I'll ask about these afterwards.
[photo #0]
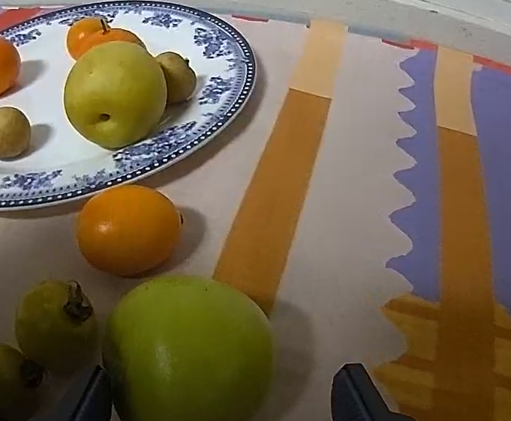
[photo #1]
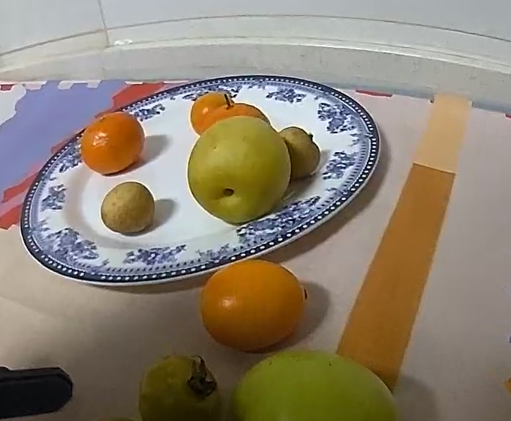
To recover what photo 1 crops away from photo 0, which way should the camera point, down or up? Down.
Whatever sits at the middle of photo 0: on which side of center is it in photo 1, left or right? Right.
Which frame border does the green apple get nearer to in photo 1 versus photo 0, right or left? Right.
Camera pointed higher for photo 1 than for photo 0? Yes.
